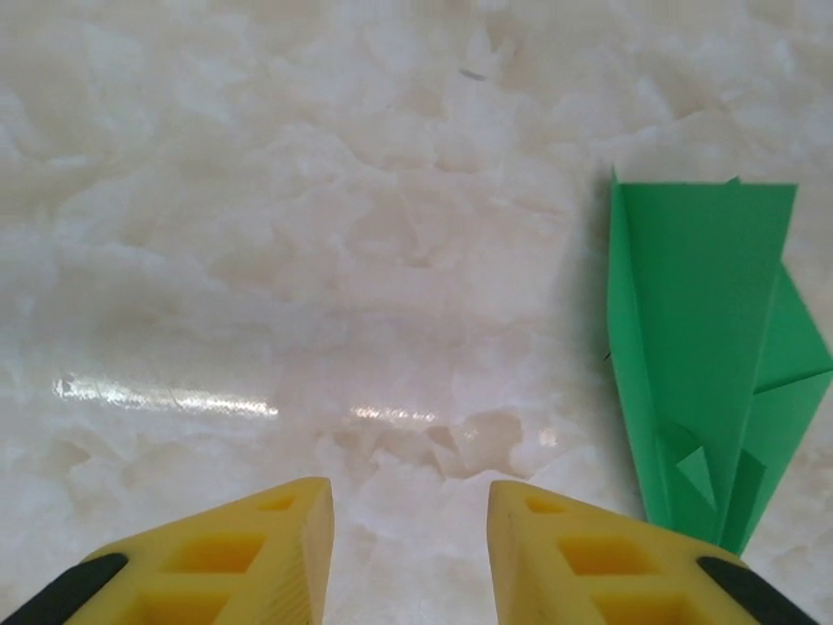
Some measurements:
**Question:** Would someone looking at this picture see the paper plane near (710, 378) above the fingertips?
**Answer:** yes

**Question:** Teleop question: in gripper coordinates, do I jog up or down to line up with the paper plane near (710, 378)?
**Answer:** down

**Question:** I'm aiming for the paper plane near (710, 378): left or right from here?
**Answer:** right

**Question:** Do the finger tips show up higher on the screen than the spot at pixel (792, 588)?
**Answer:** yes

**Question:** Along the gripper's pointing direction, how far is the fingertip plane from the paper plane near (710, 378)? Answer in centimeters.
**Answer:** 8.9 centimeters

